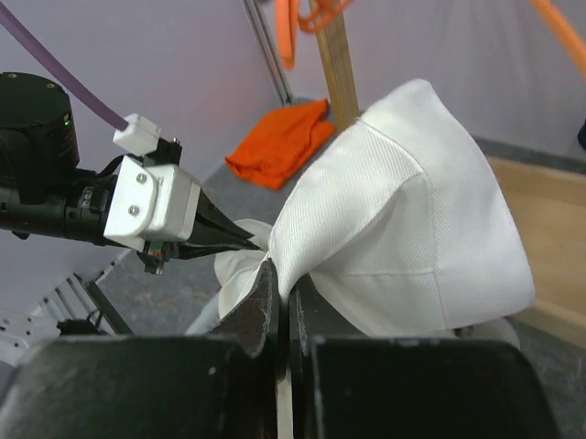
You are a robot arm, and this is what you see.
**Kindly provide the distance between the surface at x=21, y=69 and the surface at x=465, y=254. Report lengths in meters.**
~0.772 m

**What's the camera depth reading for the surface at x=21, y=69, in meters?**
Roughly 0.616 m from the viewpoint.

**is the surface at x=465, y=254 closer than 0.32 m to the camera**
Yes

